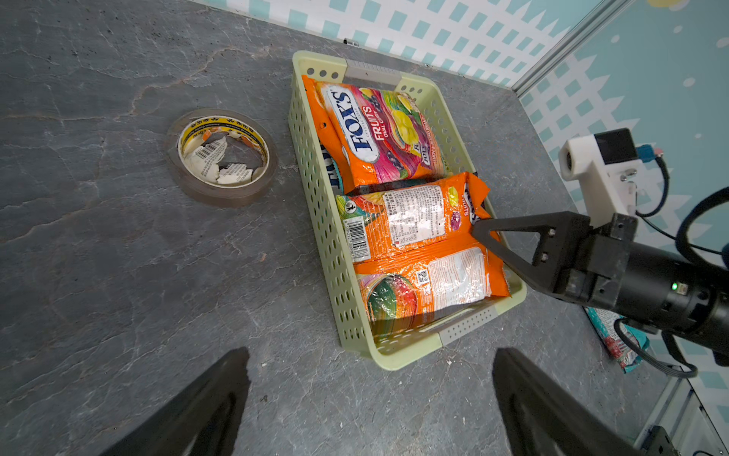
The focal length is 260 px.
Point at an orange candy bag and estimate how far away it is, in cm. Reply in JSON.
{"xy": [446, 274], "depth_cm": 25.0}
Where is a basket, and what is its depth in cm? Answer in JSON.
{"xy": [396, 350], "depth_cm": 19.9}
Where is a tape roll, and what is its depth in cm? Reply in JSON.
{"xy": [226, 195], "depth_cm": 24.3}
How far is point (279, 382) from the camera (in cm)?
22.3
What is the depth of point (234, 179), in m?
0.26
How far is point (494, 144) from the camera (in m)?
0.56
